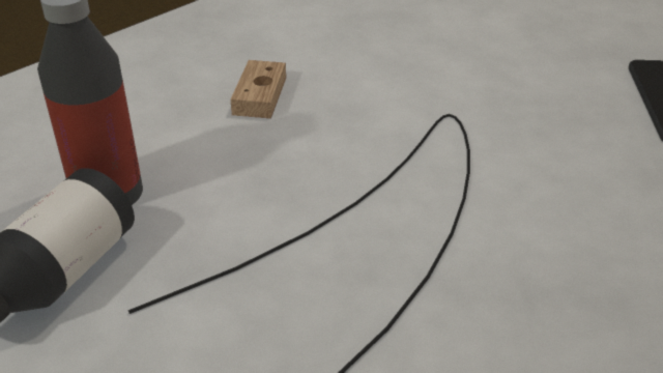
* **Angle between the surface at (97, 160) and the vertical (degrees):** 0
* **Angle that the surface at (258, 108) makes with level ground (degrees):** 90
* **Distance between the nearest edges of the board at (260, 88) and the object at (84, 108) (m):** 0.116
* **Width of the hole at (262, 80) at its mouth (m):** 0.019
